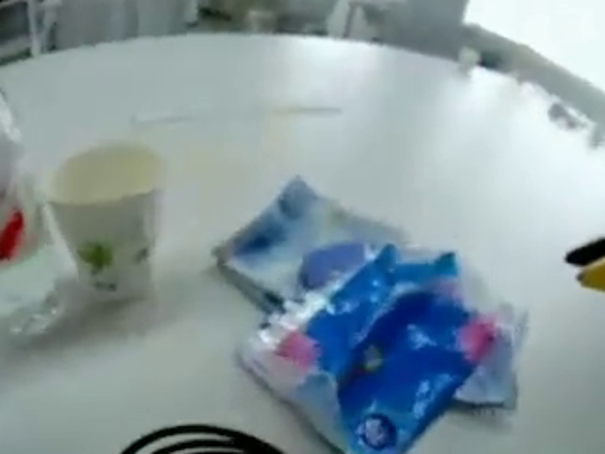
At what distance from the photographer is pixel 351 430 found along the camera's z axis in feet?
0.582

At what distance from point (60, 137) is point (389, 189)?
1.262 feet

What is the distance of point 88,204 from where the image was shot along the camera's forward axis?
17.9cm

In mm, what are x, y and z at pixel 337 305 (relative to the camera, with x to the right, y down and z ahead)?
(21, 47, 234)

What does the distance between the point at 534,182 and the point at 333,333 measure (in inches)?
19.46

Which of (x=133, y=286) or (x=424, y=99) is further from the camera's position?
(x=424, y=99)

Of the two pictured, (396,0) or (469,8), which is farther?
(396,0)

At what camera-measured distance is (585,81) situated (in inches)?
70.81

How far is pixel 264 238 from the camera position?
0.280 meters

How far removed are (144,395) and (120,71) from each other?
62.4 cm

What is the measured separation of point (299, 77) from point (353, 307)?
564 mm

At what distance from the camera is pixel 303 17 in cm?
275.8

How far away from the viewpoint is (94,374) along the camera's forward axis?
0.189 metres

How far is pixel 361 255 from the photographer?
0.277 m

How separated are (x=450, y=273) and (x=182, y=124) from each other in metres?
0.358

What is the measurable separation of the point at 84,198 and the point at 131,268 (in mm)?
50

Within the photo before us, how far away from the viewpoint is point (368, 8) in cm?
260.7

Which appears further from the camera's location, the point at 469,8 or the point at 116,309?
the point at 469,8

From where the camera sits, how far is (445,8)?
96.60 inches

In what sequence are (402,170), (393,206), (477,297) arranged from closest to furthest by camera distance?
(477,297) → (393,206) → (402,170)

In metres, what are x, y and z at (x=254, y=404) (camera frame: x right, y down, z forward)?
(-0.026, 0.093, 0.194)

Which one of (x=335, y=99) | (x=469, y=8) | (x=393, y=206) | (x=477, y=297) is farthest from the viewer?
(x=469, y=8)

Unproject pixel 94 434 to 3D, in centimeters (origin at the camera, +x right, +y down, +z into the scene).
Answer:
(-10.9, 10.0, 16.2)
